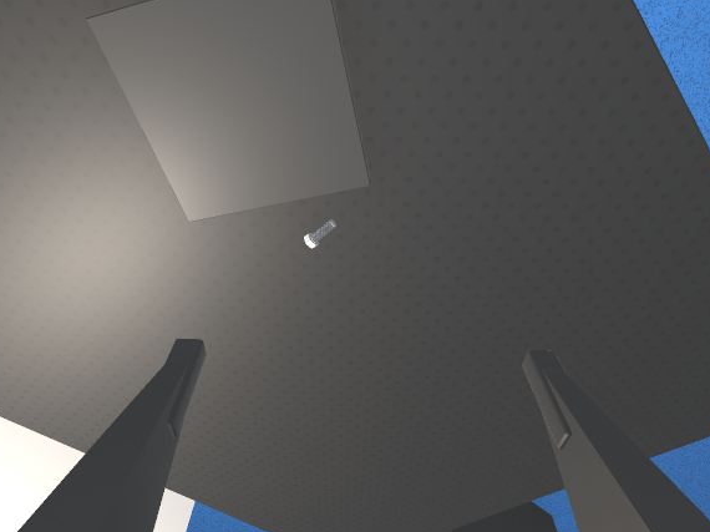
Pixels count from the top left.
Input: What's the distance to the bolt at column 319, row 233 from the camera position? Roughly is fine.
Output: 36 cm from the camera.
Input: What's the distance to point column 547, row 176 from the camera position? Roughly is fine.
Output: 34 cm from the camera.
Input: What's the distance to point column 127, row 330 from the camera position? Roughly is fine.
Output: 44 cm from the camera.
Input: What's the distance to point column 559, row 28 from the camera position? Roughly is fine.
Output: 28 cm from the camera.
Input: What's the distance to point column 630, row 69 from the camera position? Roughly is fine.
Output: 29 cm from the camera.
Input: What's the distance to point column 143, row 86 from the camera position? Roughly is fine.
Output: 27 cm from the camera.
